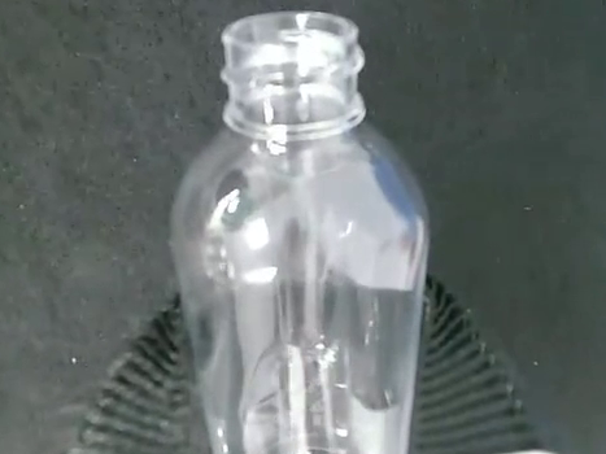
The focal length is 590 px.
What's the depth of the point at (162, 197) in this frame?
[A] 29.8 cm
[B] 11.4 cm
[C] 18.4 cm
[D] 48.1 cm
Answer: C
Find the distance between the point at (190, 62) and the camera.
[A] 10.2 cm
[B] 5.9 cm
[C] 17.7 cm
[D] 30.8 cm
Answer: C
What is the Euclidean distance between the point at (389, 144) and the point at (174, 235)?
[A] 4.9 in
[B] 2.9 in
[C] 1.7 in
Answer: B
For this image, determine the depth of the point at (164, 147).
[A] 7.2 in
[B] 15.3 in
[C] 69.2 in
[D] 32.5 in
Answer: A
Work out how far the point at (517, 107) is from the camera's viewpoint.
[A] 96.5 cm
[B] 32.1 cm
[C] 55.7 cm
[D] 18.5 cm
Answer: D
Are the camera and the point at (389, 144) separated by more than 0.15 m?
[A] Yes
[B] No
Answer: A
